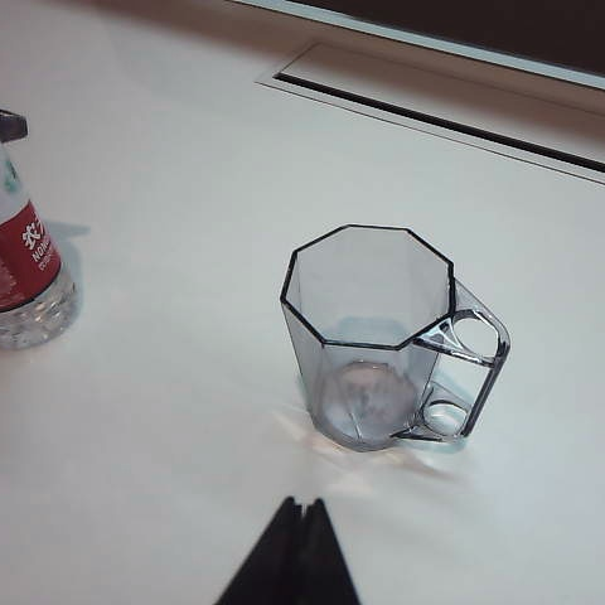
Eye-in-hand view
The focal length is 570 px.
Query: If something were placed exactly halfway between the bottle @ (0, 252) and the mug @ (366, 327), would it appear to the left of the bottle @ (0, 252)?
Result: no
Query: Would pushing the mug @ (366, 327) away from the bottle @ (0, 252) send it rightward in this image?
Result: yes
